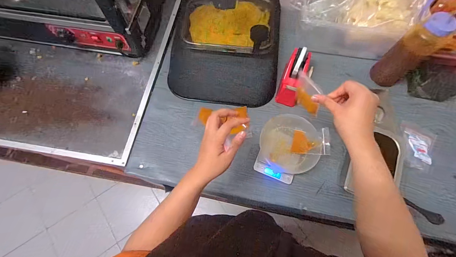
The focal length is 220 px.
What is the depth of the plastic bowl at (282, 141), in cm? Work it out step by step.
Edge pixels: (257, 157), (320, 157)
True span ≈ 16.5 cm
Apparent span = 320 - 257 = 63 px
Distance from the camera = focal length * true span / apparent span = 220 * 16.5 / 63 = 57.6 cm
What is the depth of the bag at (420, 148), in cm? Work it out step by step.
Edge pixels: (417, 125), (418, 169)
True span ≈ 11.8 cm
Apparent span = sqrt((418 - 417)^2 + (169 - 125)^2) = 44 px
Distance from the camera = focal length * true span / apparent span = 220 * 11.8 / 44 = 59.0 cm
